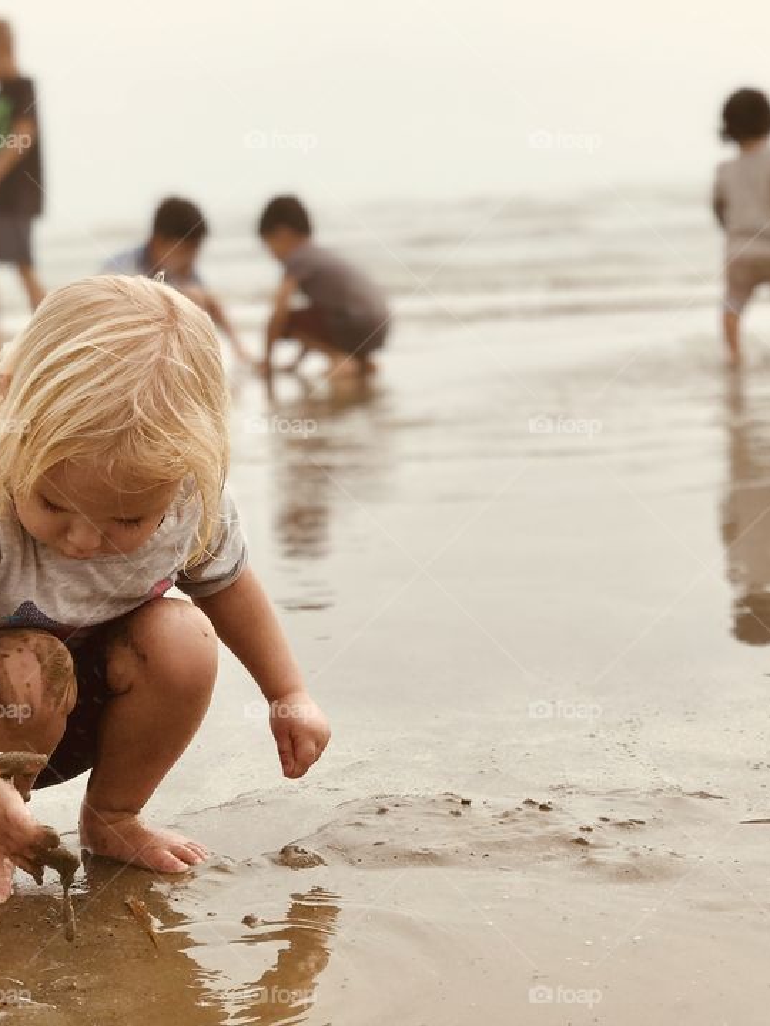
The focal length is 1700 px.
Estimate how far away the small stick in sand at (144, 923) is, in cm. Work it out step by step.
Edge pixels: (126, 897), (158, 948)
Actual size ≈ 8.6 cm
Size in the image = √((158 - 126)² + (948 - 897)²) = 60 px
Distance = focal length × actual size / size in the image = 1700 × 8.6 / 60 = 243.7 cm
